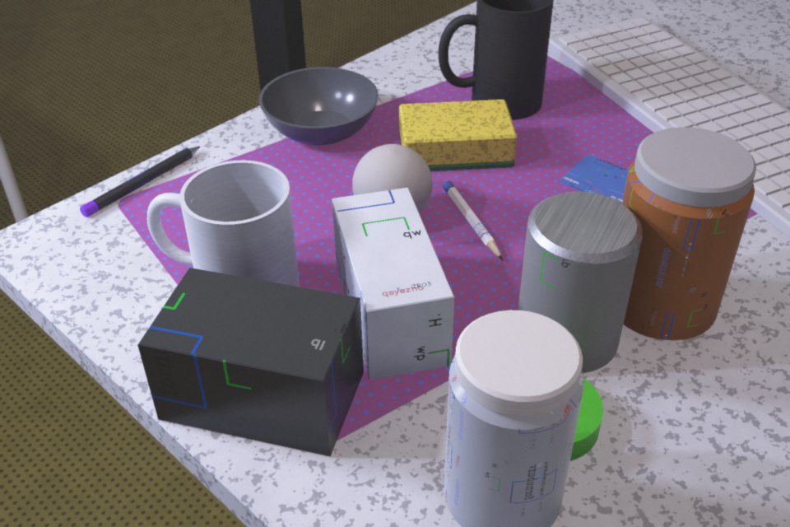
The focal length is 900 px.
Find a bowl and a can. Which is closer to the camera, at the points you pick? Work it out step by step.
Bowl: at (318, 104), depth ≈ 90.2 cm
Can: at (582, 268), depth ≈ 56.8 cm
Compare the depths: 56.8 < 90.2
Closer: can
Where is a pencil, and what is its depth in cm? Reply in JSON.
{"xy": [471, 218], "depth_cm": 75.8}
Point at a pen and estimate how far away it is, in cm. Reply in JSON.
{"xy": [137, 181], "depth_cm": 80.3}
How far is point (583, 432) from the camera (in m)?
0.573
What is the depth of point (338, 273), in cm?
71.9
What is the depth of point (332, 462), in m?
0.581
